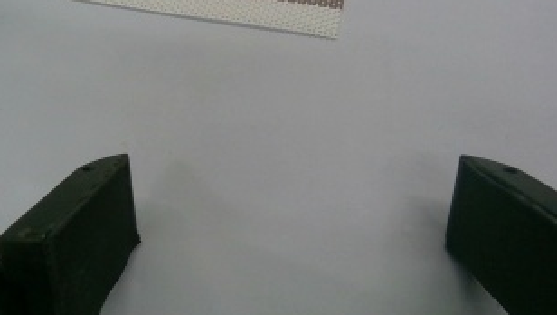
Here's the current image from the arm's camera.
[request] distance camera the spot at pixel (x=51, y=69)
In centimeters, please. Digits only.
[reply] 15.7
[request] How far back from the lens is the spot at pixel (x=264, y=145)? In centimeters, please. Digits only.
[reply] 14.8
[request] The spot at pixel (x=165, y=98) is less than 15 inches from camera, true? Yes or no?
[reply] Yes
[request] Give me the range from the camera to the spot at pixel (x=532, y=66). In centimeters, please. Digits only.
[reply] 17.2
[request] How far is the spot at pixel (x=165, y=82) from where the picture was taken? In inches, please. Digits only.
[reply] 6.2
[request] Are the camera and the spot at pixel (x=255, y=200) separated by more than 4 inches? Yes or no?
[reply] Yes
